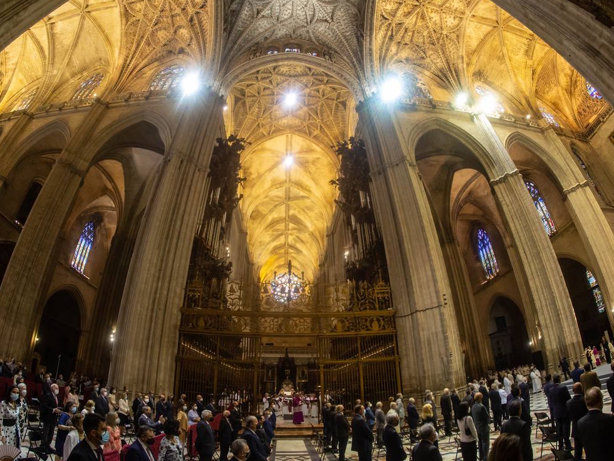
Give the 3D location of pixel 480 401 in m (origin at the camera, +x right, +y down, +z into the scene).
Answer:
(2.46, 2.43, 5.55)

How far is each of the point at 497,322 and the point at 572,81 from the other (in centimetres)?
1348

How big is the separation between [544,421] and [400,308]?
7272 millimetres

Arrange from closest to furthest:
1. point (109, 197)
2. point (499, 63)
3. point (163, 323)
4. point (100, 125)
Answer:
point (163, 323), point (100, 125), point (499, 63), point (109, 197)

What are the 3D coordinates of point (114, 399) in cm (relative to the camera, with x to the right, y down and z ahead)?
(-486, 425, 985)

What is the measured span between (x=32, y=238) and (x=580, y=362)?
59.0ft

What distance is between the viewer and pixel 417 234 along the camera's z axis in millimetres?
13198

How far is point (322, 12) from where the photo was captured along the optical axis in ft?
61.5

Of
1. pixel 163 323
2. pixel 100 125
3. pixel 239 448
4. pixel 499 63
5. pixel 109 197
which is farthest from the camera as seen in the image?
pixel 109 197

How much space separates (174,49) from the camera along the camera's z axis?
59.9 feet

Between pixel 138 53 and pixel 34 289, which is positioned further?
pixel 138 53

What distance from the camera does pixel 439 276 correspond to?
12341 mm

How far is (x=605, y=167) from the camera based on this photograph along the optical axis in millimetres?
17987

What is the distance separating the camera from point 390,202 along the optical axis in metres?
14.5

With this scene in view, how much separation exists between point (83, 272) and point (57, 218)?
9147 mm

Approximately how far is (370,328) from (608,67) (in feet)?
31.5

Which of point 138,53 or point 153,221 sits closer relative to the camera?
point 153,221

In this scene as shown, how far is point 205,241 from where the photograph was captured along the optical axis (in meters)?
16.3

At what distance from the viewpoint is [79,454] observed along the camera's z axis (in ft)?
8.65

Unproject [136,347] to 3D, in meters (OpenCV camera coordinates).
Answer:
(-4.85, 3.34, 11.12)

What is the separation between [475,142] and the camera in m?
16.4

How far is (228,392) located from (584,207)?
14.7 m

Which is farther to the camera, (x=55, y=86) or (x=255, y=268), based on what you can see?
(x=255, y=268)
